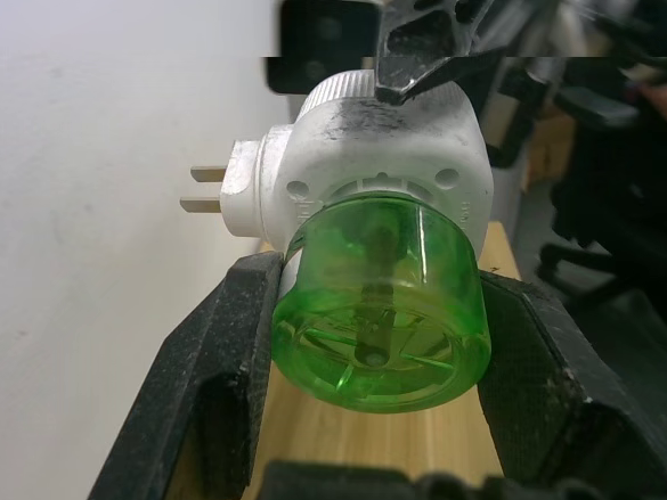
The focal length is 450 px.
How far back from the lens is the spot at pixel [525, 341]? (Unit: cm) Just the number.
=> 7.1
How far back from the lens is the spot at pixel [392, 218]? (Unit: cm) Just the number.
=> 8.5
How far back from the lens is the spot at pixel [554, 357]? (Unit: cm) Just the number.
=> 6.5
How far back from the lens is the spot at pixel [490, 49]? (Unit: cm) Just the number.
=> 8.9
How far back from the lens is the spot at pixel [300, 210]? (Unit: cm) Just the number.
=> 10.6
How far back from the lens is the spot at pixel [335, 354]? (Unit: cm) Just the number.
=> 8.1
